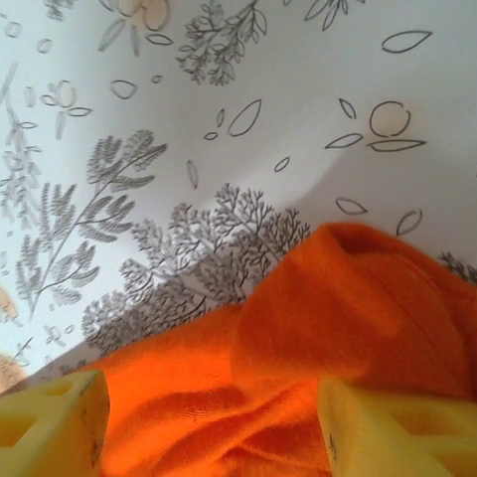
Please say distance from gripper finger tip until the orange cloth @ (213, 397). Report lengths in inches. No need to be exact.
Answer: Approx. 1 in
